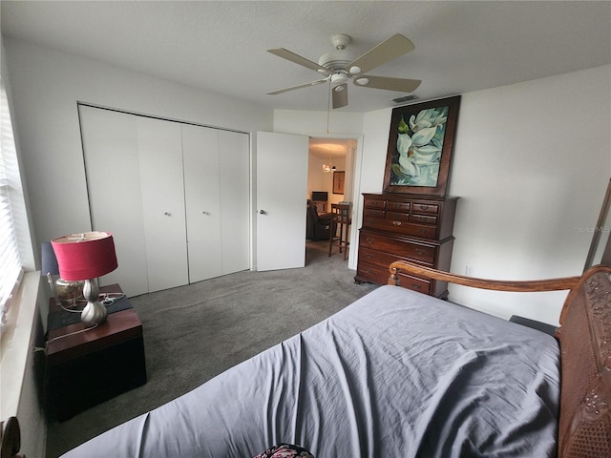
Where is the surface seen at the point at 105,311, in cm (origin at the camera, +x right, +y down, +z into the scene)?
(-125, 52, 159)

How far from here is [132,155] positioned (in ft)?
8.55

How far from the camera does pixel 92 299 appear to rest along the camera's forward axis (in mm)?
1532

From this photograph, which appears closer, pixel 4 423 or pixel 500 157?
pixel 4 423

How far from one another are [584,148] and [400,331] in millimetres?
2391

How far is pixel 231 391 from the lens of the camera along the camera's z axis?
0.89 metres

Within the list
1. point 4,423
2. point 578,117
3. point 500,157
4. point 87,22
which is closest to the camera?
point 4,423

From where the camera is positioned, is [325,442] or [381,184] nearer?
[325,442]

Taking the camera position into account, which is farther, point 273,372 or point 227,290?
point 227,290

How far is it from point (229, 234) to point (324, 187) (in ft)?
17.9

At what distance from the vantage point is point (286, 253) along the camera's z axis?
3.89 m

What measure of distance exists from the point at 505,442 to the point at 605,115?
2710mm

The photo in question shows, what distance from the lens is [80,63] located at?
7.22ft

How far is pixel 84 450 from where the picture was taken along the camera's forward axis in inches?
26.7

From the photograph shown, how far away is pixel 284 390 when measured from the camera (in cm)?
90

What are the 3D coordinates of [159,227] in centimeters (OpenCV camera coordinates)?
(-165, -2, 289)

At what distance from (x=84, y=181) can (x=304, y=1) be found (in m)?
2.37

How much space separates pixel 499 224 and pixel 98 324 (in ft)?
11.5

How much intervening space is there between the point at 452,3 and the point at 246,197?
2.83 metres

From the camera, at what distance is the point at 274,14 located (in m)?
1.58

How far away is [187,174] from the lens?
2.99m

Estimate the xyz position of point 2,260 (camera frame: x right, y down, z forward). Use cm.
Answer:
(-160, 17, 134)

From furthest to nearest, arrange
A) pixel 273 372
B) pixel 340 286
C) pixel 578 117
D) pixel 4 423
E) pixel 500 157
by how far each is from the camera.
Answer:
pixel 340 286 > pixel 500 157 > pixel 578 117 > pixel 273 372 > pixel 4 423
